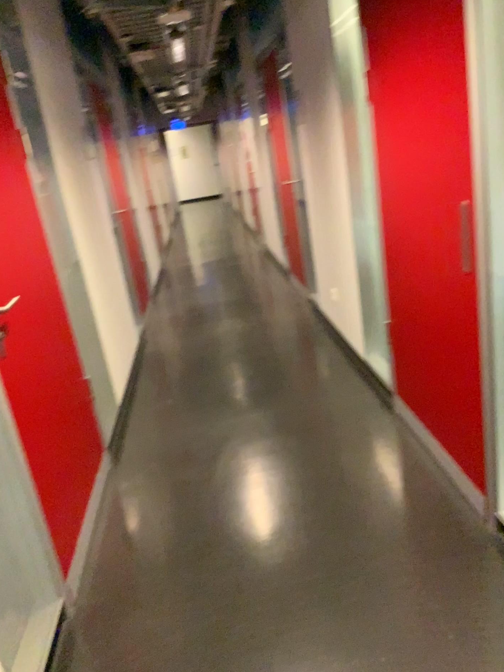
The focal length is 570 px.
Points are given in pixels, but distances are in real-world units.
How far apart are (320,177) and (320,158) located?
13cm

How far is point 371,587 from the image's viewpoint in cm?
187

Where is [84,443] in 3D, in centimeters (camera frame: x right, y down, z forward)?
(-78, 50, 267)

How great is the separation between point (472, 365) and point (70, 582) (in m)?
1.61

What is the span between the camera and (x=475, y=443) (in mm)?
1942

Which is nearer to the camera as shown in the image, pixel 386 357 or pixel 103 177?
pixel 386 357

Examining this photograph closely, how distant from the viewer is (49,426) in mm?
2208

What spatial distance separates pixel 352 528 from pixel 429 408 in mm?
584

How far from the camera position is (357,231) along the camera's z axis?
3129 millimetres

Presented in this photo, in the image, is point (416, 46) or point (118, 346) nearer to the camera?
point (416, 46)

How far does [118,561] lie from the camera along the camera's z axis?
2195 mm

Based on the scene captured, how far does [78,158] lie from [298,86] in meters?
1.53

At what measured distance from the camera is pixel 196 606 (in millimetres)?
1915

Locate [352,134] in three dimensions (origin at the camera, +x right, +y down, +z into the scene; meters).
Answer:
(0.50, -1.01, 2.86)

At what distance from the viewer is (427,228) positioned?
202 cm

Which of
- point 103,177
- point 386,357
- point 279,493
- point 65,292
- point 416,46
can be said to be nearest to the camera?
point 416,46

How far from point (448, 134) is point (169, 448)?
203 cm

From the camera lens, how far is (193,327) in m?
4.93

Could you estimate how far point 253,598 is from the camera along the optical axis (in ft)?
6.26

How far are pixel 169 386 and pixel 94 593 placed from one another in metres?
1.85

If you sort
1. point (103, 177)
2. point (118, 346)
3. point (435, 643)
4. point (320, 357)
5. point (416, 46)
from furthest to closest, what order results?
1. point (103, 177)
2. point (118, 346)
3. point (320, 357)
4. point (416, 46)
5. point (435, 643)

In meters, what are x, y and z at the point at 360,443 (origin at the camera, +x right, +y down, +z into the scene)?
(0.52, 0.51, 2.75)
